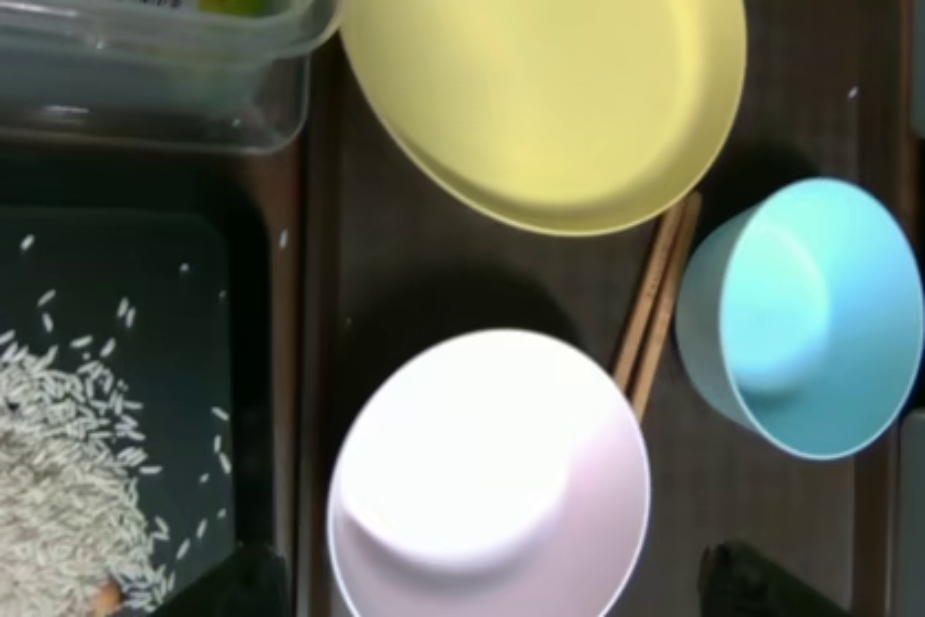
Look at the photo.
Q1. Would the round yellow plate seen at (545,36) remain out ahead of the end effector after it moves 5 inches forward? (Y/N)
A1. Y

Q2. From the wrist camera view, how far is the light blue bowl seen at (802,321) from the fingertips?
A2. 12 inches

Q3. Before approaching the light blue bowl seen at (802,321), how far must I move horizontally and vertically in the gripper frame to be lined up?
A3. right by 6 inches, then down by 3 inches

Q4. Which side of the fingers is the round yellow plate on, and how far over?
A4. right by 1 inch

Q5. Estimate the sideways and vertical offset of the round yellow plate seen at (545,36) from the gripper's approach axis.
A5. right by 1 inch, up by 2 inches

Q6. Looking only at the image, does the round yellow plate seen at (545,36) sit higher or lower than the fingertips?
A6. higher

